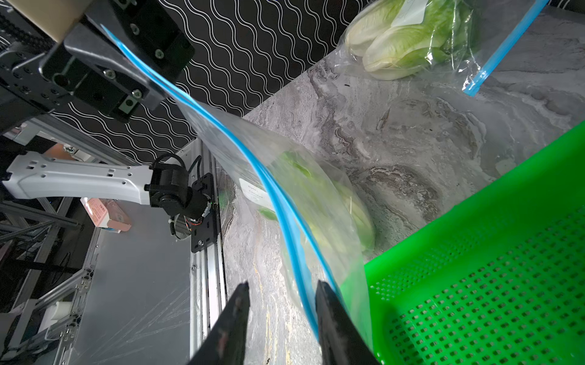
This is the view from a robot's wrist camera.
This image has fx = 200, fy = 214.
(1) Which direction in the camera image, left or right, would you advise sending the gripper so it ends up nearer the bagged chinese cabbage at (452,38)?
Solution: right
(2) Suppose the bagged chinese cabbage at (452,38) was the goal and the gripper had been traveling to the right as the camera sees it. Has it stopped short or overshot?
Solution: stopped short
